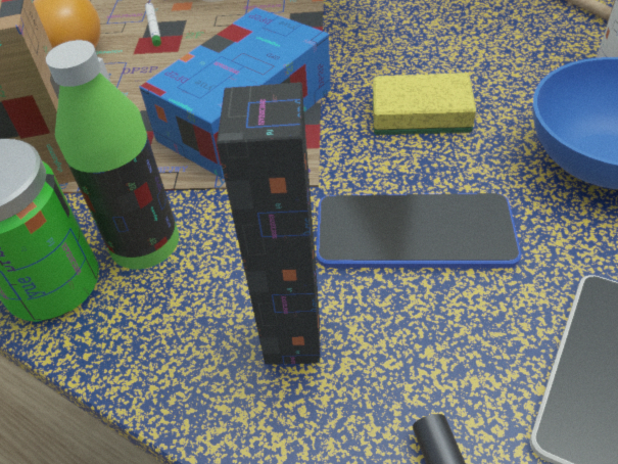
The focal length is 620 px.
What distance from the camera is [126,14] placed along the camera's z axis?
0.746 m

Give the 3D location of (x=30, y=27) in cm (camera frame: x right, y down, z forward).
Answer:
(-21.5, -15.9, 46.5)

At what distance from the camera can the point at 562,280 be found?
17.88 inches

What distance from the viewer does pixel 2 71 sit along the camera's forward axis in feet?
1.503

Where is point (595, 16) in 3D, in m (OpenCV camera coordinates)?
(0.298, -0.225, 0.674)

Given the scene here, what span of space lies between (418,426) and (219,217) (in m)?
0.239

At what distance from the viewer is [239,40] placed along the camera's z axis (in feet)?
1.872

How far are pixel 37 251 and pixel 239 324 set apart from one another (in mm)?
148

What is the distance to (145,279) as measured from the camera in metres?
0.475

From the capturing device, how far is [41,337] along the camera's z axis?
1.455 feet

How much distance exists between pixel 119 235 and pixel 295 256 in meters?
0.180

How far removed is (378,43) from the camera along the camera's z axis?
670 millimetres

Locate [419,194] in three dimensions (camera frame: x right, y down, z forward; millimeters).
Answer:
(89, -30, 507)

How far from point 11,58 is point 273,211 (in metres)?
0.281

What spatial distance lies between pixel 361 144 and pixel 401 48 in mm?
157

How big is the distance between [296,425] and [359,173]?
234 millimetres

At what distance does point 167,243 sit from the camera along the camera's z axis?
48.0 cm

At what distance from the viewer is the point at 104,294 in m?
0.467
